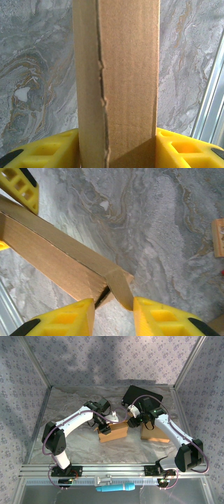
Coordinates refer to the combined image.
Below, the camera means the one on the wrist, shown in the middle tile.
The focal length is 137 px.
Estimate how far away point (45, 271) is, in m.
0.119
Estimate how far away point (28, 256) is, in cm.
12.7
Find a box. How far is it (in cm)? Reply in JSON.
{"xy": [53, 256], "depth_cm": 10.5}
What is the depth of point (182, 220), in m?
0.239
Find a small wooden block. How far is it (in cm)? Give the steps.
Location: (217, 238)
Opposite edges: (217, 218), (217, 257)
Size in pixels = 257 - 218 = 39 px
Physical size ≈ 6.0 cm
Distance from the camera = focal length * physical size / size in pixels = 137 * 6.0 / 39 = 21.1 cm
